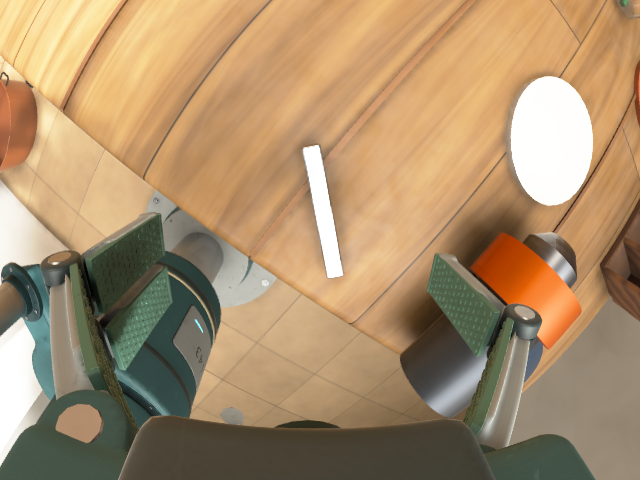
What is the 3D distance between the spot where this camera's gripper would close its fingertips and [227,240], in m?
0.126

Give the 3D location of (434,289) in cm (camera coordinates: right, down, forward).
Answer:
(7.0, 3.0, 17.3)

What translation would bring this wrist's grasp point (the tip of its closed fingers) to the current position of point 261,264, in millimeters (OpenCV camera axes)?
(-44, 7, 111)

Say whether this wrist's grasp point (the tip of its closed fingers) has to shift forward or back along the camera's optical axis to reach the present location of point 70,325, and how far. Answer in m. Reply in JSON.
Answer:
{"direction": "back", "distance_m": 0.116}

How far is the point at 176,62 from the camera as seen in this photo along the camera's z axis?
0.211 m

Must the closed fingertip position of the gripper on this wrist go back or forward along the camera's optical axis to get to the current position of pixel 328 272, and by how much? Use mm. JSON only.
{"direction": "forward", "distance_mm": 97}

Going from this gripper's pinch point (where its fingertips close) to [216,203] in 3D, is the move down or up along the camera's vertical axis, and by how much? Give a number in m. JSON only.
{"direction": "up", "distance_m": 0.049}

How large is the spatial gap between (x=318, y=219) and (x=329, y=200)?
0.061ft

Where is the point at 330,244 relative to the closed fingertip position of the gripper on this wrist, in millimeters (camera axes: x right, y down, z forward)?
(21, -12, 87)

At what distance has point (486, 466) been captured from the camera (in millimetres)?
17

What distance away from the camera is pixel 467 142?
251mm

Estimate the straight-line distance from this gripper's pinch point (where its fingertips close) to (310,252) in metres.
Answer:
0.106

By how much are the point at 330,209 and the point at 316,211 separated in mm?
12

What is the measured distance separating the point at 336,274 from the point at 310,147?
0.377ft

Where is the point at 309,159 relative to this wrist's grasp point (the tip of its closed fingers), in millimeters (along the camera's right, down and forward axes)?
(4, -81, 60)

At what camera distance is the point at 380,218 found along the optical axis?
0.273m

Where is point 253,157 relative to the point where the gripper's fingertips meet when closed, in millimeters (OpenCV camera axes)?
(-45, -87, 72)

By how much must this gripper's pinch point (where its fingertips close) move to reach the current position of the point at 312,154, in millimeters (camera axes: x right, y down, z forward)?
(6, -85, 59)

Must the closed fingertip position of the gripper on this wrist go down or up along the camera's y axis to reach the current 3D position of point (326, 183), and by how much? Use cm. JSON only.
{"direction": "up", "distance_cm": 6.2}

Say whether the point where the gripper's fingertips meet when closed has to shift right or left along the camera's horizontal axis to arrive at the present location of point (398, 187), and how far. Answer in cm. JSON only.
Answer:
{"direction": "right", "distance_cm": 8.3}
